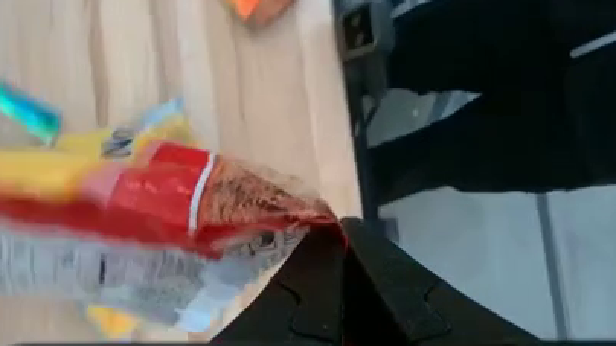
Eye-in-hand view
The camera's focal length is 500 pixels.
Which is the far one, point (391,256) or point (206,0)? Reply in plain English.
Point (206,0) sits farther back.
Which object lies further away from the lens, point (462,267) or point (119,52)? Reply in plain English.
My answer is point (462,267).
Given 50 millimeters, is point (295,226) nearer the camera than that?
No
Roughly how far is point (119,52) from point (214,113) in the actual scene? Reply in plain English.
About 86 millimeters.
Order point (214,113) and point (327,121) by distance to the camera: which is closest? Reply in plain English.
Going with point (214,113).
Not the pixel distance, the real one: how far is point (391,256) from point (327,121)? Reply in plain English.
Around 382 millimeters.
